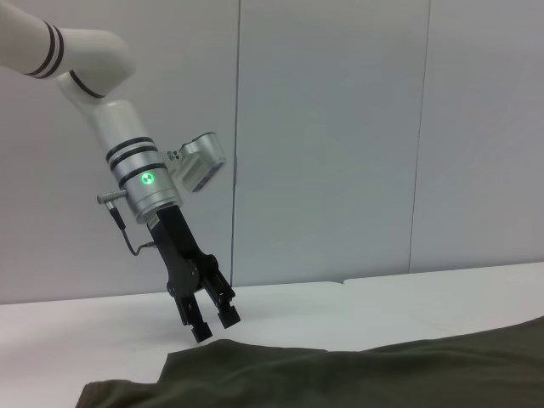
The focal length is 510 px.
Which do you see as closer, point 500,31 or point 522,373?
point 522,373

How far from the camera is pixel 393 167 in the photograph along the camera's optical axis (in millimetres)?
1027

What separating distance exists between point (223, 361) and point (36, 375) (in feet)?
0.627

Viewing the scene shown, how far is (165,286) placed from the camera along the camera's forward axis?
85.3cm

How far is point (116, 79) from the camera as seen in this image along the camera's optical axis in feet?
1.965

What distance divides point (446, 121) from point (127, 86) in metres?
0.640

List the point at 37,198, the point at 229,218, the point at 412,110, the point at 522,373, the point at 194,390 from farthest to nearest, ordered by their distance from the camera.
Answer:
the point at 412,110 → the point at 229,218 → the point at 37,198 → the point at 522,373 → the point at 194,390

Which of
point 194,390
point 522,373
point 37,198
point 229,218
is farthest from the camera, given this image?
point 229,218

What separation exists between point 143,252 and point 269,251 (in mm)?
224

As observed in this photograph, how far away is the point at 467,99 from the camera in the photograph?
1082 mm

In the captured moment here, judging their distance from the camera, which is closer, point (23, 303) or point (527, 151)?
point (23, 303)

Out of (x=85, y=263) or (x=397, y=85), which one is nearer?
(x=85, y=263)

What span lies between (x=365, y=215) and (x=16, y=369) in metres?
0.665

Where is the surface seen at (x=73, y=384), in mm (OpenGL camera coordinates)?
(-203, -179, -518)

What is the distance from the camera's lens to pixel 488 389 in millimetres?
533

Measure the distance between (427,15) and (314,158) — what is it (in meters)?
0.366

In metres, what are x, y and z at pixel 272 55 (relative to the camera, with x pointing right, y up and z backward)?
(-0.008, 0.257, -0.885)

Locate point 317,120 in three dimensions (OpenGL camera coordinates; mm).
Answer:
(74, 155, -938)

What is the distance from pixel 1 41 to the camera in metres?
0.474

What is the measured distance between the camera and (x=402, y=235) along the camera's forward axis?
1060 millimetres

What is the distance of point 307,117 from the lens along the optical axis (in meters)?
0.928

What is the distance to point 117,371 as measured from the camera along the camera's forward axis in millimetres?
551

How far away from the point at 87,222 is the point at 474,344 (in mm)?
577
